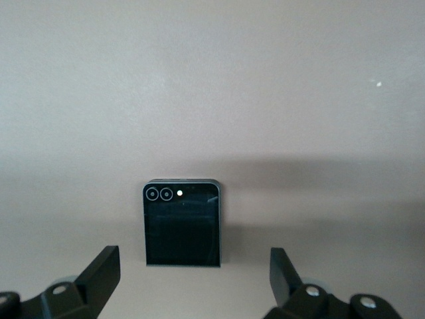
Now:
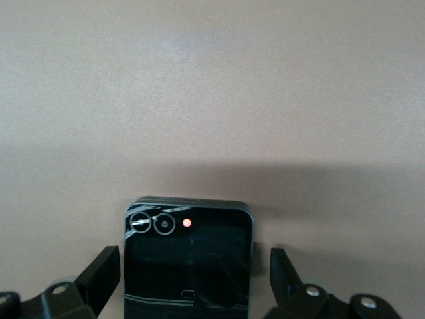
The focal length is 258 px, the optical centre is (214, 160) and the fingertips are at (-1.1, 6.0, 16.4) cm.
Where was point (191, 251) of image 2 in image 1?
[183, 210]
